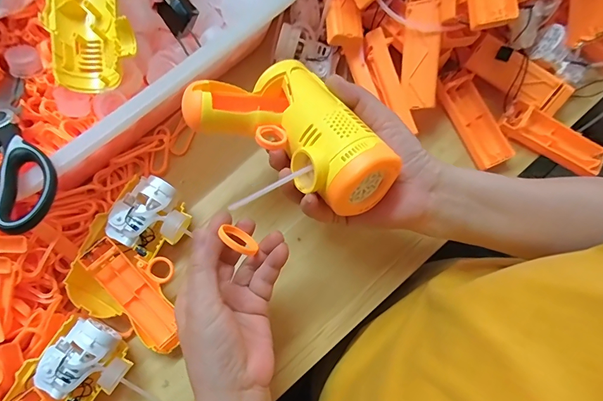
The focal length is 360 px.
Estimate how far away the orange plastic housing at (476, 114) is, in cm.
37.5
